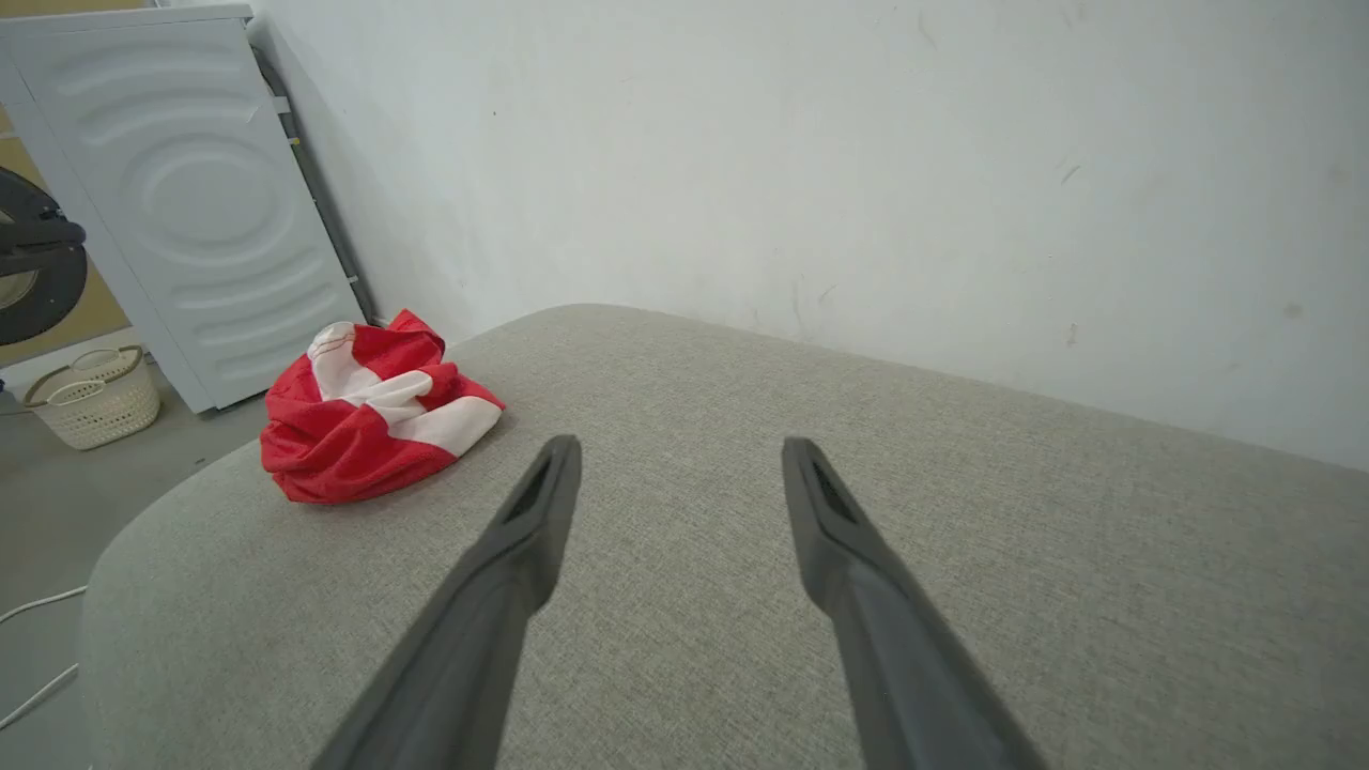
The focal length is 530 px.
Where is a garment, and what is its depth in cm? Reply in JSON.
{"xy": [364, 418], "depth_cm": 30.0}
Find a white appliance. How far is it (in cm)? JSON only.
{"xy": [183, 203], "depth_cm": 120.7}
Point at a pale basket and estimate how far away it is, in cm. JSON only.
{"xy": [90, 395], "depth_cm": 125.8}
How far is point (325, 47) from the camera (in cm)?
111.5
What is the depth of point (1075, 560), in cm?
21.3
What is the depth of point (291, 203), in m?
1.363
